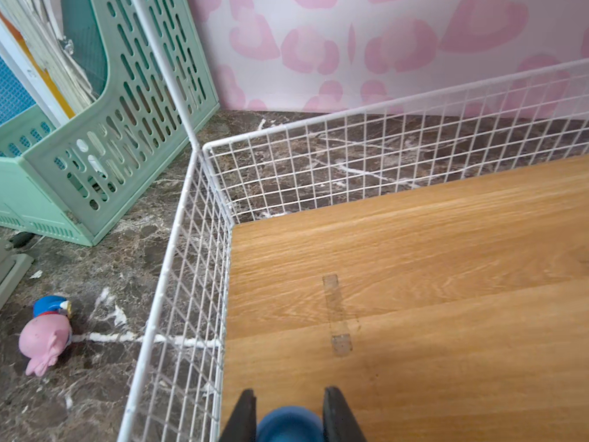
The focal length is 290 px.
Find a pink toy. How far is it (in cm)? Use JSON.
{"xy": [45, 334], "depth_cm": 19.2}
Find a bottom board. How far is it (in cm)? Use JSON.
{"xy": [510, 294], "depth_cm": 16.8}
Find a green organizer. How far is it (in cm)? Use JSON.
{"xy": [40, 178], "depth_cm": 22.6}
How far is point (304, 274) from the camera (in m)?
0.20
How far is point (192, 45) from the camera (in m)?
0.36
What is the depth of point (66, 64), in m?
0.24
